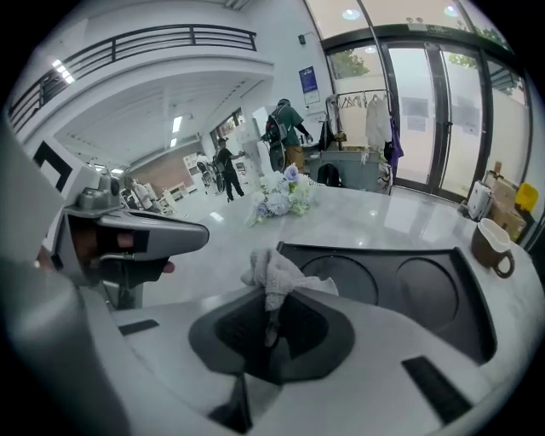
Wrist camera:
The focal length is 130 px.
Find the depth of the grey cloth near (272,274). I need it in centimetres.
9.4 centimeters, roughly.
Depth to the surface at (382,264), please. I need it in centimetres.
Approximately 11.3 centimeters.
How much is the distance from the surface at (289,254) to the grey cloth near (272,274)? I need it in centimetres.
That's roughly 6.5 centimeters.
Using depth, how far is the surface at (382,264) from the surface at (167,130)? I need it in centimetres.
Approximately 523.9 centimeters.
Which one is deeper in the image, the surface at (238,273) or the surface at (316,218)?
The surface at (316,218) lies farther out.
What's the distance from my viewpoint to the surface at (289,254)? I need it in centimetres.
Around 15.6 centimeters.
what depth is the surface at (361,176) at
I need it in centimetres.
That's 155.4 centimeters.
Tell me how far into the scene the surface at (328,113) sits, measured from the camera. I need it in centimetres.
I'd say 165.4 centimeters.
